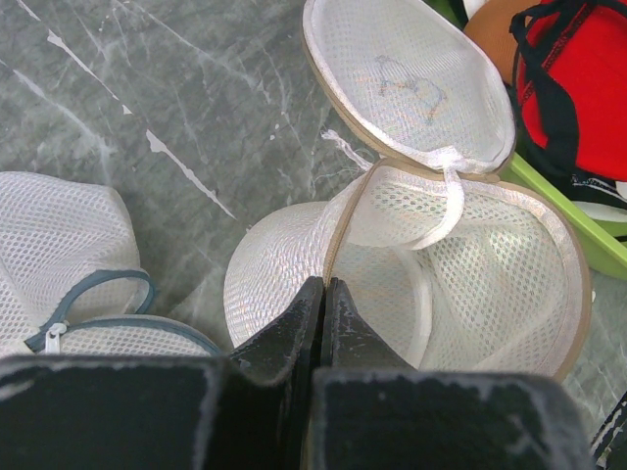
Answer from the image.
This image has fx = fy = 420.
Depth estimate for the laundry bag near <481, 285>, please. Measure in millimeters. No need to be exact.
approximately 251 millimeters
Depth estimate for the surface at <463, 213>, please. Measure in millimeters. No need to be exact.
approximately 240 millimeters
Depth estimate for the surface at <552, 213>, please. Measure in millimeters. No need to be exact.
approximately 230 millimeters
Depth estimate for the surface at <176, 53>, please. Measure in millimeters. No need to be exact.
approximately 362 millimeters
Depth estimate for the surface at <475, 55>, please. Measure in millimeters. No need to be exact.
approximately 296 millimeters
